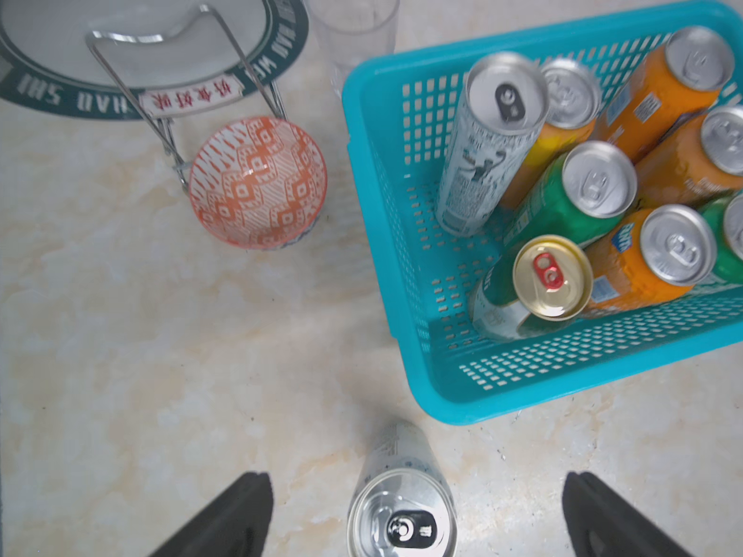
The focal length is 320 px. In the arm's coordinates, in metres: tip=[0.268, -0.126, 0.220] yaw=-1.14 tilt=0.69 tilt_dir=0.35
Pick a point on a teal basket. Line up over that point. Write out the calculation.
Teal basket: at (474, 380)
Spot straight below the gripper: (393, 410)
Offset right in the picture ~ 0.062 m
Offset up in the picture ~ 0.027 m
Picture right, in the arm's axes = (cos(yaw), sin(yaw)) = (cos(-1.14), sin(-1.14)) = (0.418, -0.909)
Picture up, in the arm's axes = (-sin(yaw), cos(yaw)) = (0.909, 0.418)
Move = offset right * picture right + offset up * picture up = 0.062 * (0.418, -0.909) + 0.027 * (0.909, 0.418) = (0.050, -0.045) m
Target = tip + move = (0.268, -0.126) + (0.050, -0.045) = (0.318, -0.171) m
Length of the move = sqrt(0.050**2 + (-0.045)**2) = 0.067 m
Already lined up (within 0.02 m)? 0.067 >= 0.02, so no
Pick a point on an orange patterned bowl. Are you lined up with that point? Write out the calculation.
Orange patterned bowl: at (259, 170)
Spot straight below the gripper: (393, 410)
Offset right in the picture ~ -0.134 m
Offset up in the picture ~ 0.216 m
Picture right, in the arm's axes = (cos(yaw), sin(yaw)) = (cos(-1.14), sin(-1.14)) = (0.418, -0.909)
Picture up, in the arm's axes = (-sin(yaw), cos(yaw)) = (0.909, 0.418)
Move = offset right * picture right + offset up * picture up = -0.134 * (0.418, -0.909) + 0.216 * (0.909, 0.418) = (0.140, 0.212) m
Target = tip + move = (0.268, -0.126) + (0.140, 0.212) = (0.408, 0.086) m
Length of the move = sqrt(0.140**2 + 0.212**2) = 0.254 m
Lined up (within 0.02 m)? 0.254 >= 0.02, so no
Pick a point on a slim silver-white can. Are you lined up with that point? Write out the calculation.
Slim silver-white can: at (502, 103)
Spot straight below the gripper: (393, 410)
Offset right in the picture ~ 0.063 m
Offset up in the picture ~ 0.183 m
Picture right, in the arm's axes = (cos(yaw), sin(yaw)) = (cos(-1.14), sin(-1.14)) = (0.418, -0.909)
Picture up, in the arm's axes = (-sin(yaw), cos(yaw)) = (0.909, 0.418)
Move = offset right * picture right + offset up * picture up = 0.063 * (0.418, -0.909) + 0.183 * (0.909, 0.418) = (0.193, 0.019) m
Target = tip + move = (0.268, -0.126) + (0.193, 0.019) = (0.461, -0.107) m
Length of the move = sqrt(0.193**2 + 0.019**2) = 0.194 m
Lined up (within 0.02 m)? 0.194 >= 0.02, so no
